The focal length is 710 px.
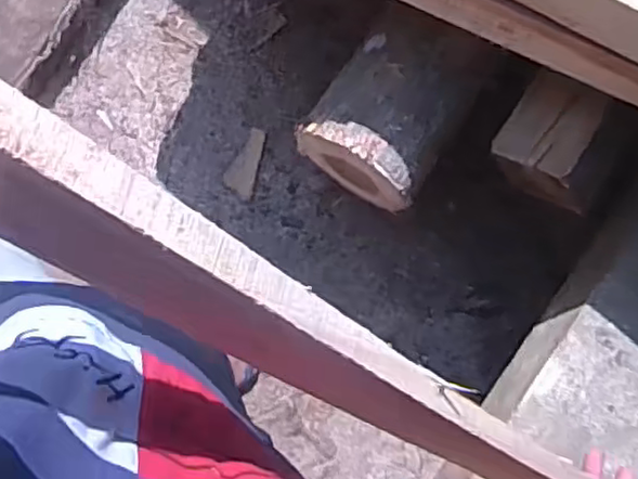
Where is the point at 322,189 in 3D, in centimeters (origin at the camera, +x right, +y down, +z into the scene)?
(0.5, -10.7, 148.4)

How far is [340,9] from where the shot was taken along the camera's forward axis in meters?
1.466

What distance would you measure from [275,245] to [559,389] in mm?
615

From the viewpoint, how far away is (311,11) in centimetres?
147.6

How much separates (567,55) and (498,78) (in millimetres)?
468

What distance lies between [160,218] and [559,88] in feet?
3.022

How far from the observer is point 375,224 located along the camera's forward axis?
1501 millimetres

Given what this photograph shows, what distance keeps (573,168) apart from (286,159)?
61.7 centimetres

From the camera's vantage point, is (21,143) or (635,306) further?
(635,306)

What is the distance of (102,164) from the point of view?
0.233 meters

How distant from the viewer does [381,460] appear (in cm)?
152.3

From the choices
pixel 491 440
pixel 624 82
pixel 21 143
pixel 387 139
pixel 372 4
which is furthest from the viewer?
pixel 372 4

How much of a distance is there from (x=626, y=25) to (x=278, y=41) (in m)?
0.843

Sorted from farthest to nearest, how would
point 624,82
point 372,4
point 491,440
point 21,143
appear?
point 372,4 → point 624,82 → point 491,440 → point 21,143

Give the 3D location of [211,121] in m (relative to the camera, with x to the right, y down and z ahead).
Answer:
(-0.226, -0.248, 1.462)

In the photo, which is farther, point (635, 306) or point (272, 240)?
point (272, 240)

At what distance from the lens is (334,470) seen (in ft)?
4.967

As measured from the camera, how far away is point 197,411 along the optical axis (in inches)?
17.68

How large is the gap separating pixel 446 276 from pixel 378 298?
153 mm

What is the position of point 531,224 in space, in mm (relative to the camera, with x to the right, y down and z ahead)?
(426, -34, 1493)

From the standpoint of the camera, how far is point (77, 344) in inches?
15.28

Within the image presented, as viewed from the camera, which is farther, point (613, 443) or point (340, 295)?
point (340, 295)

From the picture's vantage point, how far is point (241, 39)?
147.9 cm
